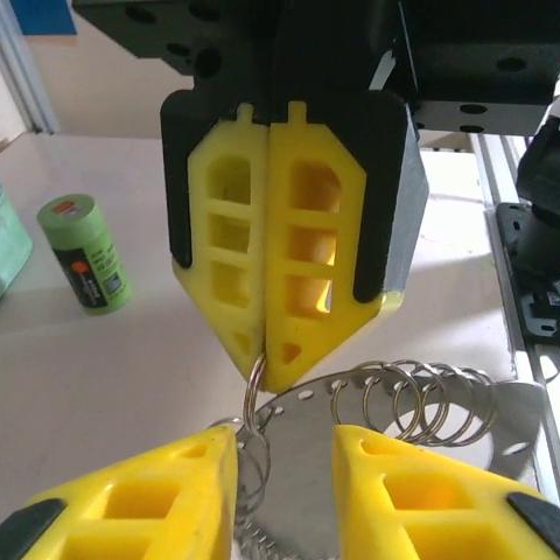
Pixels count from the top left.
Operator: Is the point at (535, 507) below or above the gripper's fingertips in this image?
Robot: below
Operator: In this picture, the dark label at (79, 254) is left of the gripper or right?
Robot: left
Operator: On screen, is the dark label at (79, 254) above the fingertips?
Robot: yes
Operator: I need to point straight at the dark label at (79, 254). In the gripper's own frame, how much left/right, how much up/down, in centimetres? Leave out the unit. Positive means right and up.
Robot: (-17.2, -7.9)
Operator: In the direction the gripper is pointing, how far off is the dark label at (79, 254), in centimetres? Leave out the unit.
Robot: 29.1
